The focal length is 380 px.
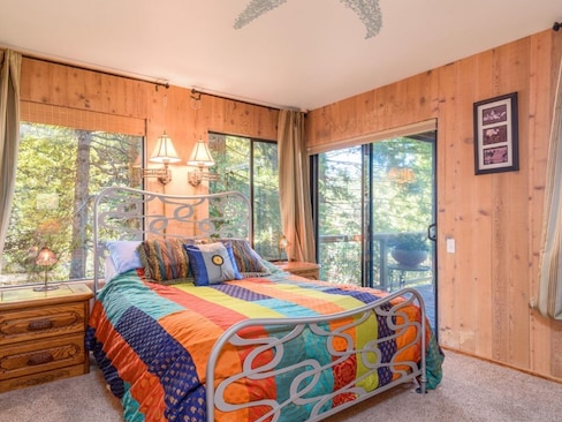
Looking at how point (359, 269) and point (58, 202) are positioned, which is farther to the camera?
point (359, 269)

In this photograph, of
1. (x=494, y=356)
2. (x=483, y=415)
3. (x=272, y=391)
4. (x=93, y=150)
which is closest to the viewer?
(x=272, y=391)

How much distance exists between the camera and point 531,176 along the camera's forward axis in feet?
8.85

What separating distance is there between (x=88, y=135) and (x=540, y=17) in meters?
3.66

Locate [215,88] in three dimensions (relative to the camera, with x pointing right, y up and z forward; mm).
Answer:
(-661, 1255, 3940)

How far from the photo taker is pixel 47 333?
106 inches

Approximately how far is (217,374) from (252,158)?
3188mm

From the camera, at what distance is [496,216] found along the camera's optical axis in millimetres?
2907

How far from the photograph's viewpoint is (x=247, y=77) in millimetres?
3645

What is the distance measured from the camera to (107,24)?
268cm

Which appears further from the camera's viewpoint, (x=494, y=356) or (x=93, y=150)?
(x=93, y=150)

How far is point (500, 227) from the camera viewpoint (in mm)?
2886

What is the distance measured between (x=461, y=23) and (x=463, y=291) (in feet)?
6.77

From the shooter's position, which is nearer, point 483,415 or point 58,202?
point 483,415

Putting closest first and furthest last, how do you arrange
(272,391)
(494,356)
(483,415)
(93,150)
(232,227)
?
(272,391) < (483,415) < (494,356) < (93,150) < (232,227)

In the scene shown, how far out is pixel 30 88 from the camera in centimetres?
318

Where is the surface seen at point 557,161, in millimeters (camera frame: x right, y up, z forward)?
(1875, 331, 2487)

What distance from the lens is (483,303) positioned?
117 inches

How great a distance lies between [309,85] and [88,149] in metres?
2.18

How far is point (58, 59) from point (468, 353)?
418 centimetres

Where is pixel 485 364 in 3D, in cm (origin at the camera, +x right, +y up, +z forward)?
(159, -120, 285)

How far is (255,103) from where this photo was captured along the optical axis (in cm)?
438

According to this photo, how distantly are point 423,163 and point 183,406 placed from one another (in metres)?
3.02
